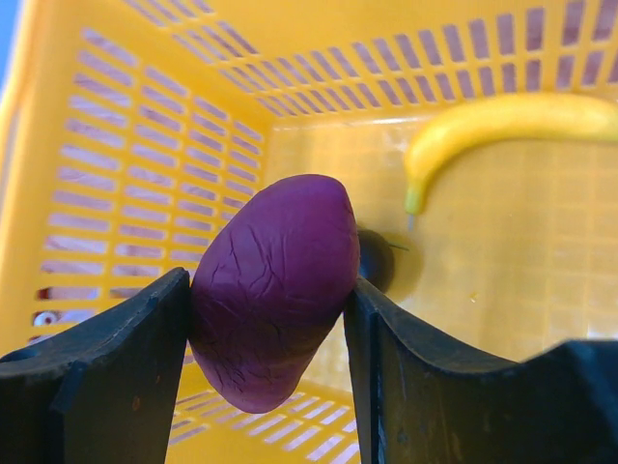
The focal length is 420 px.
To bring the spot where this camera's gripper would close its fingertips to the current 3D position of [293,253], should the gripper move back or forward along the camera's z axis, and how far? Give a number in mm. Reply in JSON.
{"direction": "back", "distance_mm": 33}

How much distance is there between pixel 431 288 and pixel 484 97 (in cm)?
15.3

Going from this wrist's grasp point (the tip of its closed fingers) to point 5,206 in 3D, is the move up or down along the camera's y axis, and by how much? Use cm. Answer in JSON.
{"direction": "up", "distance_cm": 3.2}

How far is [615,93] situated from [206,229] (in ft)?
1.054

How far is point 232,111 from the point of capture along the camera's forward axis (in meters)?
0.378

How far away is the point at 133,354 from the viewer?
90 mm

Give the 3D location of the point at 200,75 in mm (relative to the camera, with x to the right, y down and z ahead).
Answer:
(-90, -129, 335)

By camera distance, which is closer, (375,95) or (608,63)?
(608,63)

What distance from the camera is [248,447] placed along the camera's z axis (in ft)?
0.870

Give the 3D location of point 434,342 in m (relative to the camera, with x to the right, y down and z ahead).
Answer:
(0.025, 0.022, 0.084)

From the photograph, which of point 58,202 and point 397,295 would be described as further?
point 397,295

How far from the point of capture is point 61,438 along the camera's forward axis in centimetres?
6.2

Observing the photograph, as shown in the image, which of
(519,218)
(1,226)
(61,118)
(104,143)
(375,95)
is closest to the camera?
(1,226)

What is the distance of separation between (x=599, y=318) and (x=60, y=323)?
35.6 centimetres

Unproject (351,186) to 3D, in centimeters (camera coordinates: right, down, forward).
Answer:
(3.9, -4.2, 38.5)

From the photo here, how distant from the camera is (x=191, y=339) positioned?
0.135m

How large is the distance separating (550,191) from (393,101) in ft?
0.460

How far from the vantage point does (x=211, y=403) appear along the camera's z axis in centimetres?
31.1

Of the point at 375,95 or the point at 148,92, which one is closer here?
the point at 148,92

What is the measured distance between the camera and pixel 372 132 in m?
0.382

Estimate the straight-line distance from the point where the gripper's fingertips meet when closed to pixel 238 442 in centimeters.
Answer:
17.3

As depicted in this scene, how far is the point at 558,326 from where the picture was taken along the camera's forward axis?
296mm

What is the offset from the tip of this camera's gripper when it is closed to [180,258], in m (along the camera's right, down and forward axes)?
(-0.093, 0.005, 0.192)

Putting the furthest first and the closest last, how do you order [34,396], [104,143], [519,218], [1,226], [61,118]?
1. [519,218]
2. [104,143]
3. [61,118]
4. [1,226]
5. [34,396]

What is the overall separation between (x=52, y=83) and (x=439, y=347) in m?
0.277

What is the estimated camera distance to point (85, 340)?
0.267ft

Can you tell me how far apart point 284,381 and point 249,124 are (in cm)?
31.2
